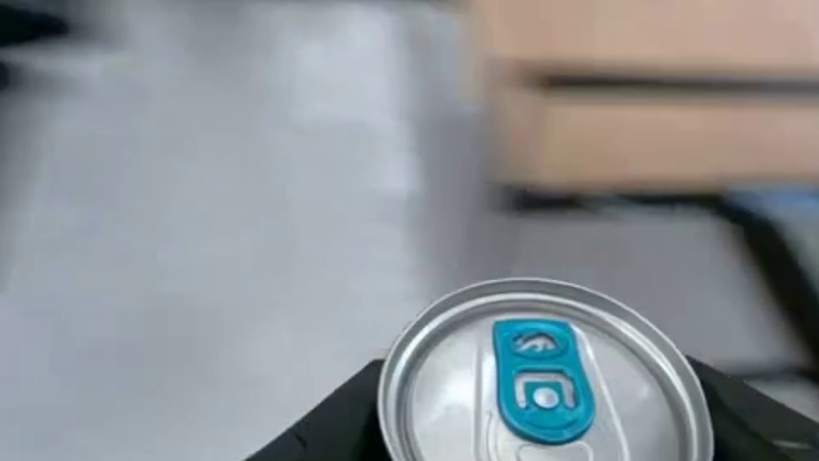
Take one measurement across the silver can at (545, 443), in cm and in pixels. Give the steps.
Real size ≈ 4.6 cm
Edges: (386, 443), (712, 443)
Size in the image = 712 − 386 = 326 px
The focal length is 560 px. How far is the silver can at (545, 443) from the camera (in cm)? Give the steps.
Depth = focal length × real size ÷ size in the image = 560 × 4.6 ÷ 326 = 7.9 cm
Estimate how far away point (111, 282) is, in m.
0.284
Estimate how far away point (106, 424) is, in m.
0.242
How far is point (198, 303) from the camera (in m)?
0.283
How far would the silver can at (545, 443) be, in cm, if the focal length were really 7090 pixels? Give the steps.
Depth = focal length × real size ÷ size in the image = 7090 × 4.6 ÷ 326 = 100.0 cm
